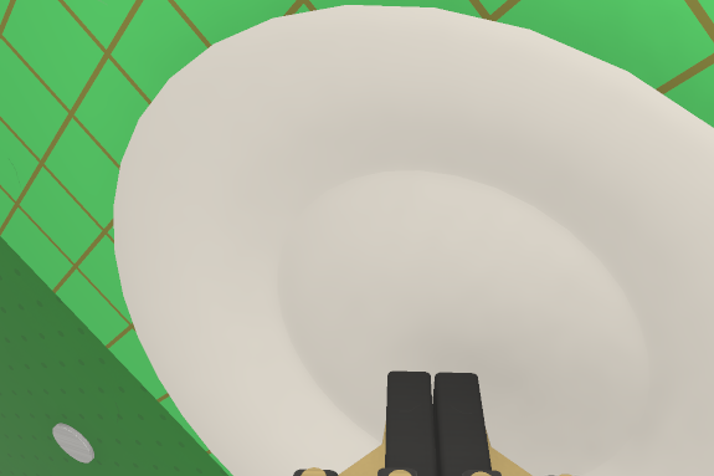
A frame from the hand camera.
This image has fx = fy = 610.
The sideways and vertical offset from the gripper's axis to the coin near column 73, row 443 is 6.2in to the left and 4.8in down.
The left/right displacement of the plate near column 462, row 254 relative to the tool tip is 0.3in to the right.
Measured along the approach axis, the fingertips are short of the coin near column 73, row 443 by 3.7in.
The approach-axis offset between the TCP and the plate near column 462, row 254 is 0.5in.
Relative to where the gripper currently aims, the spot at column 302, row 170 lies 1.1in to the left and 1.8in up.
